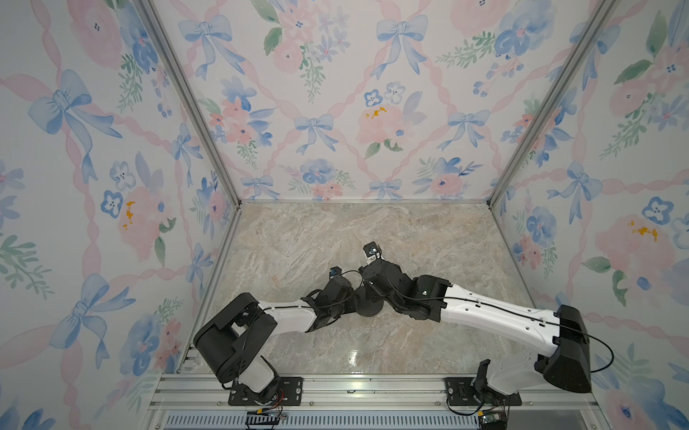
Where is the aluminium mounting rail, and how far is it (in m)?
(396, 403), 0.750 m
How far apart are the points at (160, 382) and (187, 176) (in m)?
0.635
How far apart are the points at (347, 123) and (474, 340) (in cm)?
85.3
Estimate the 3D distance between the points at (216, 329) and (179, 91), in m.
0.779
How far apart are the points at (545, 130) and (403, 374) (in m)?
0.950
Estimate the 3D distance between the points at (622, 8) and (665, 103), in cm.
30.3
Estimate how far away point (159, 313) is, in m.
0.764
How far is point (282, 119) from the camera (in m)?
0.962
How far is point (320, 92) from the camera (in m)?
0.900
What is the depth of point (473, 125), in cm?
98.4
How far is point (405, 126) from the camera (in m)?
0.992
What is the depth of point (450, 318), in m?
0.502
